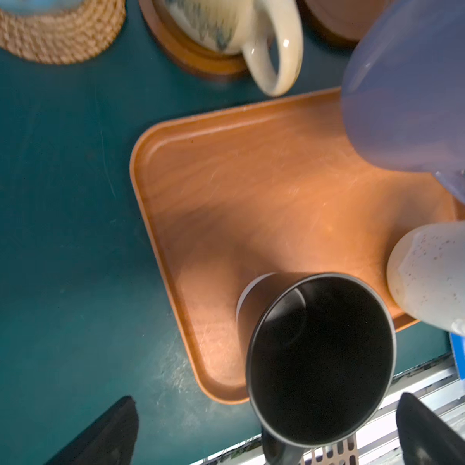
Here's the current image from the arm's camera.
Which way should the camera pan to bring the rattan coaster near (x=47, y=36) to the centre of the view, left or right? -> Left
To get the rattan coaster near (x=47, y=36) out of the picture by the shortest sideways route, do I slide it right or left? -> Left
